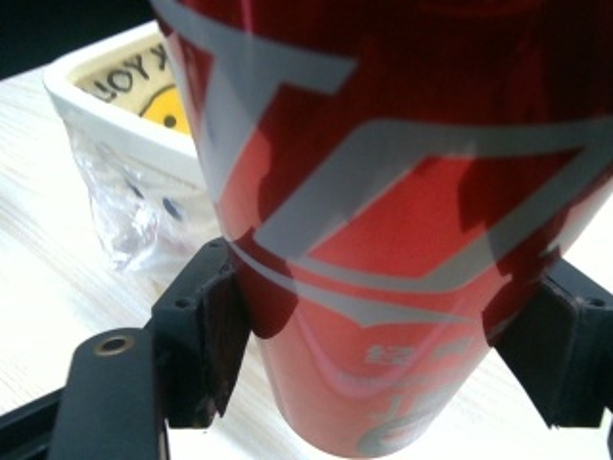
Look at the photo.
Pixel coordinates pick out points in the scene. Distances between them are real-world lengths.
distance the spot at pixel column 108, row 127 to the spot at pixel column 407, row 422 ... 163 mm
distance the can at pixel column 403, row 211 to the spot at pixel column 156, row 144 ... 143 mm
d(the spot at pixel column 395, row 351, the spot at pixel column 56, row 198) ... 373 mm
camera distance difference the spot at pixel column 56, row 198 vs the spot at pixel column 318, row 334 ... 293 mm
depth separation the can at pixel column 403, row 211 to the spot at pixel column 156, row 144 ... 121 mm
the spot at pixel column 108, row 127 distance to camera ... 180 mm
